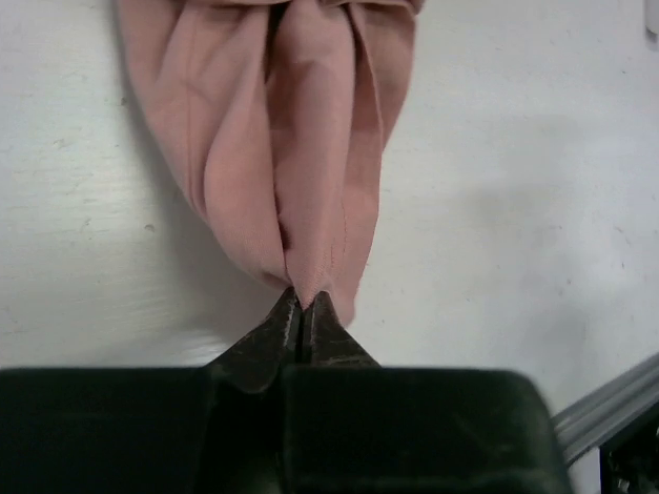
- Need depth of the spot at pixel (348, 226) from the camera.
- ~20.4 centimetres
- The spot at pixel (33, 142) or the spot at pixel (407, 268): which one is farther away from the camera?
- the spot at pixel (407, 268)
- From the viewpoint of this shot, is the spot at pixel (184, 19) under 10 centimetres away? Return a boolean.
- false
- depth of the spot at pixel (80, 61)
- ~16.9 centimetres
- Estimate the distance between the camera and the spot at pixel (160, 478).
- ~3.0 centimetres
